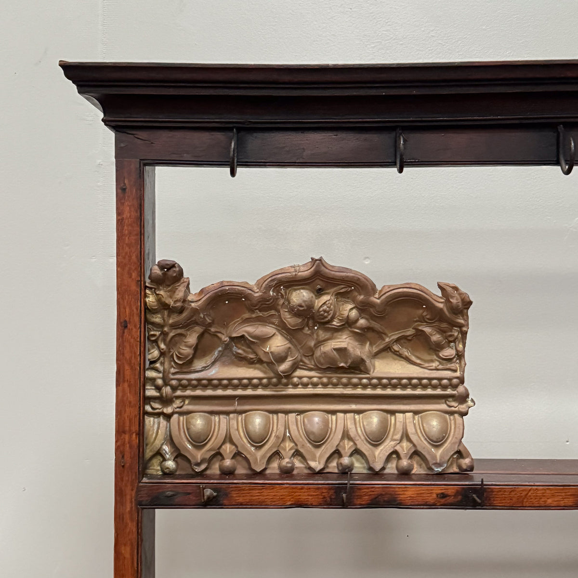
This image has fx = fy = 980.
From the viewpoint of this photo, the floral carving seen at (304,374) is 35.4 in away.
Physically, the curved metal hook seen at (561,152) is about 1.7 in in length.
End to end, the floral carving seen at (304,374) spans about 11.2 in.
